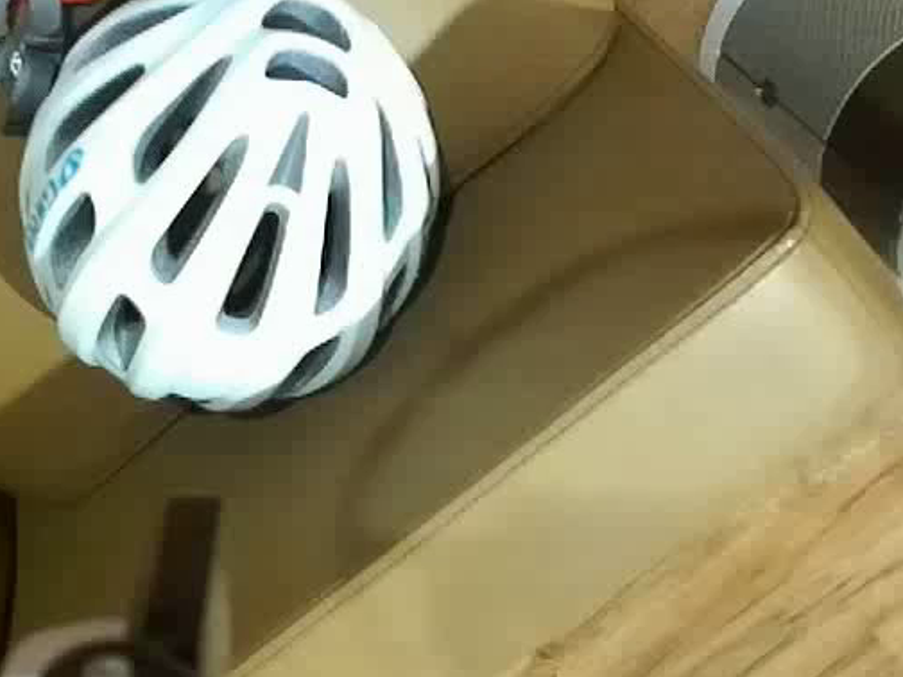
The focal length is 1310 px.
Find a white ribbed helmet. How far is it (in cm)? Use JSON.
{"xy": [228, 185], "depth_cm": 59.9}
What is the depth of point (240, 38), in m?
0.591
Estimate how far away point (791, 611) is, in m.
1.311
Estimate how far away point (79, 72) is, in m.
0.626
